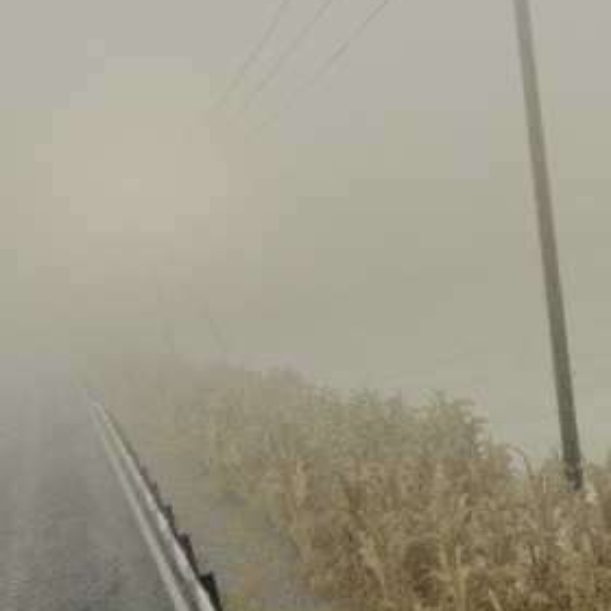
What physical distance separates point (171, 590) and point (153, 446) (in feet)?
41.9

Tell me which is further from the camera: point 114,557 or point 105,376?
point 105,376

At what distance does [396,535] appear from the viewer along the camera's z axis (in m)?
9.46

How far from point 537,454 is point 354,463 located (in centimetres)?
651

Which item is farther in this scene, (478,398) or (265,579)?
(478,398)

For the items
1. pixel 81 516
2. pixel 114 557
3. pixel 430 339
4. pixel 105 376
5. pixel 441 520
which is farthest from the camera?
pixel 105 376

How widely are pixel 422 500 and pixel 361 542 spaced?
2.44m

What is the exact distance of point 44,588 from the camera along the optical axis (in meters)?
13.2

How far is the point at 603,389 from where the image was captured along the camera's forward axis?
20967 millimetres

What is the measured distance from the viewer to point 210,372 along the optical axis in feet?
103

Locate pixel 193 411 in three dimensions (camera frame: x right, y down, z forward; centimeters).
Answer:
(-323, 315, 2066)

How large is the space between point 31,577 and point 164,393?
13.0 metres

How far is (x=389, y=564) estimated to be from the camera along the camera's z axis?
916 centimetres

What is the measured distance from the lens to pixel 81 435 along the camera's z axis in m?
28.4

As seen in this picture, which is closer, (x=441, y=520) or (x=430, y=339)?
(x=441, y=520)

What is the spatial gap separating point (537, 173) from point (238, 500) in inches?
397

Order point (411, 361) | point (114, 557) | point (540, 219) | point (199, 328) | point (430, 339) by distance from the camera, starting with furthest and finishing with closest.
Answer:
point (199, 328) > point (430, 339) > point (411, 361) > point (114, 557) > point (540, 219)

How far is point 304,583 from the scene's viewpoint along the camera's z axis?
11429mm

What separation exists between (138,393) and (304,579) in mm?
20735
